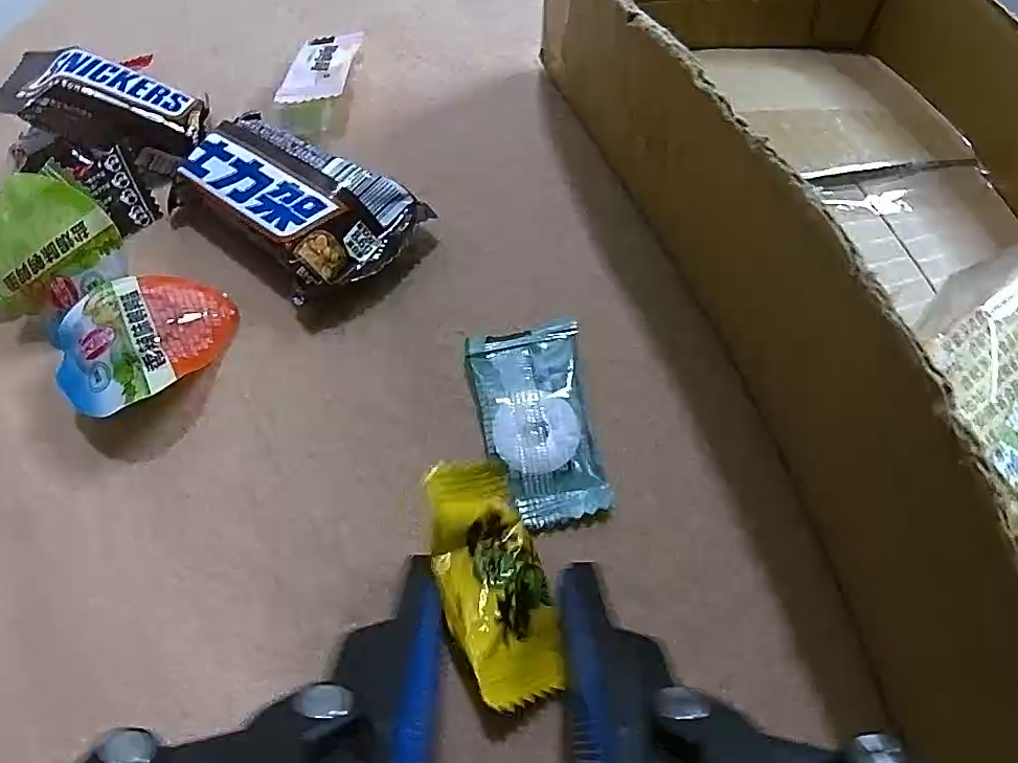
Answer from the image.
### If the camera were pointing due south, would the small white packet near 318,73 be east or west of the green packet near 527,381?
east

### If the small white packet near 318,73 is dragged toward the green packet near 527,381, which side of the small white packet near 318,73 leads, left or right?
right

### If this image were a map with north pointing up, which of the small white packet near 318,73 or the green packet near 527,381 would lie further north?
the small white packet

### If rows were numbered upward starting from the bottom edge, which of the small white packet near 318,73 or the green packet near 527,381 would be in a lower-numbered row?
the green packet

